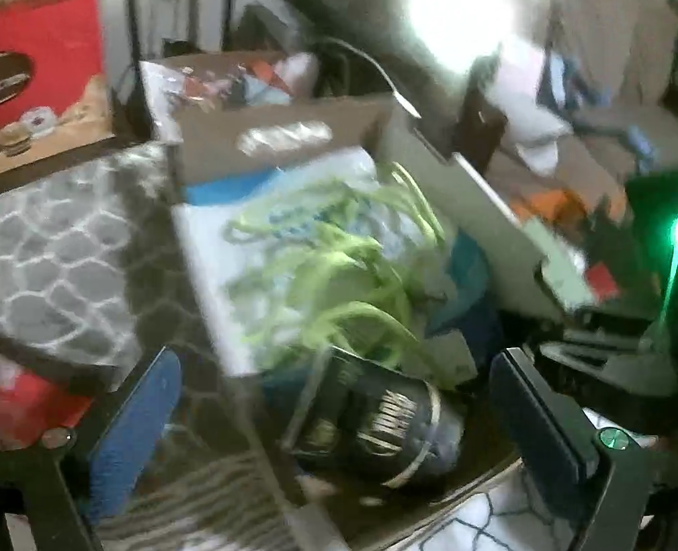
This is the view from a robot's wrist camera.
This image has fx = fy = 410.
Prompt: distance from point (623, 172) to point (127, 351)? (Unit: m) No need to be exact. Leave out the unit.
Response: 1.11

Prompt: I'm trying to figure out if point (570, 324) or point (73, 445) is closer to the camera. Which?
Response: point (73, 445)

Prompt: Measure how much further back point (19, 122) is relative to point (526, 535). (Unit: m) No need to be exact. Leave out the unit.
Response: 0.24

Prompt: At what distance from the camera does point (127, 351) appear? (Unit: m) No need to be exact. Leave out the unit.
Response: 0.20

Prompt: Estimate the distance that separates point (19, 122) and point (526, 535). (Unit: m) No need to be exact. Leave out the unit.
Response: 0.69

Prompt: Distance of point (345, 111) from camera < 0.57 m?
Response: Yep

